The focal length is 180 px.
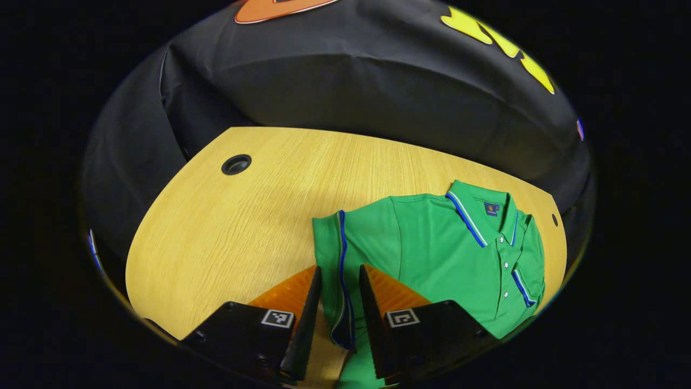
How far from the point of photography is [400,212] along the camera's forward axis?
18.6 cm

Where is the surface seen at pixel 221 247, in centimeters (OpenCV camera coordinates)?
(-12.5, 5.6, 13.7)

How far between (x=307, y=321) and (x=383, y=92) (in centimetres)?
33.2

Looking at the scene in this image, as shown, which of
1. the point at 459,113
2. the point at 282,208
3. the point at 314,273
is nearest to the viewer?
the point at 314,273

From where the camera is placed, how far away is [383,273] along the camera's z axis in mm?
123

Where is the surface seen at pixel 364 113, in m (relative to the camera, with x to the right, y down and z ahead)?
(0.036, -0.175, 0.276)

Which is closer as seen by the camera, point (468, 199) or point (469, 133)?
point (468, 199)

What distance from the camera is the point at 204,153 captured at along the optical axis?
10.06 inches

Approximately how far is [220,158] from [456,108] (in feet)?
1.43

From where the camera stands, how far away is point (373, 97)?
0.24 metres

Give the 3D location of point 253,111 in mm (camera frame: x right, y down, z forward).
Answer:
(-192, -211, 286)

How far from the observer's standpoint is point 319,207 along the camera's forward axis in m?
0.19

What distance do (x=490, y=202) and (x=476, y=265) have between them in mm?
140

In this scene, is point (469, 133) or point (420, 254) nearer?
point (420, 254)

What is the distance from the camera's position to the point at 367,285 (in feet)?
0.34

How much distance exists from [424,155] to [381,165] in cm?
9.8

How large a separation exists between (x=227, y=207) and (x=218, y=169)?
102 millimetres

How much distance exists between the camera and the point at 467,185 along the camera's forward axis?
0.749 ft

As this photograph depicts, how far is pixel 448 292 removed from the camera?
12.3 cm

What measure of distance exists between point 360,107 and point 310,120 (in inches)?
4.04

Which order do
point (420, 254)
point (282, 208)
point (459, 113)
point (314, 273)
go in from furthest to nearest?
point (459, 113) > point (282, 208) > point (420, 254) > point (314, 273)

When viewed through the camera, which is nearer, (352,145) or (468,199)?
(468,199)

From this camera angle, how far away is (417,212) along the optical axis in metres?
0.19
